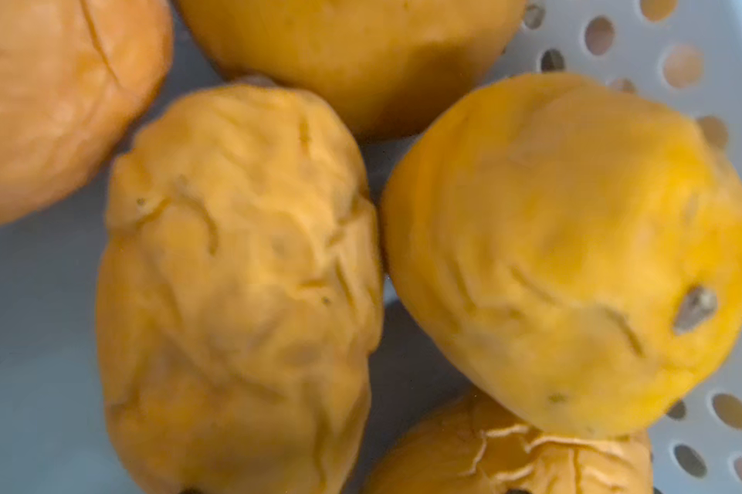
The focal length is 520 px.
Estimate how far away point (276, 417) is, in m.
0.088
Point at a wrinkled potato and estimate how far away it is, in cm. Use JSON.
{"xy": [242, 278], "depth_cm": 8.7}
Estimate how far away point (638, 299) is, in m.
0.074
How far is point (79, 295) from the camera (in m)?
0.124
